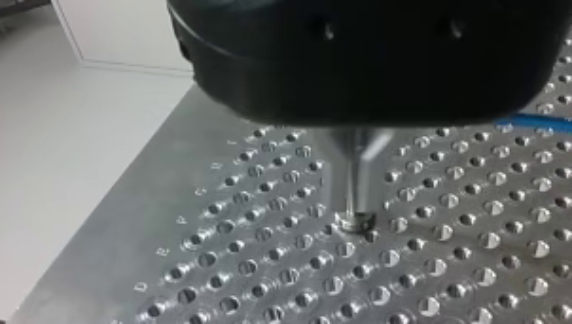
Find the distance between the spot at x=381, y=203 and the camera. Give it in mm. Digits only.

277

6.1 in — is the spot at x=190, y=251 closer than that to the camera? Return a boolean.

False

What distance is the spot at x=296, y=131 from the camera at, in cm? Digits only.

32.5

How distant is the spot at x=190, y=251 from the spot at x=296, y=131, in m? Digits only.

0.095

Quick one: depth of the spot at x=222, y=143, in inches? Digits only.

12.9

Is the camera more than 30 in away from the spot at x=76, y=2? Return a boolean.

True

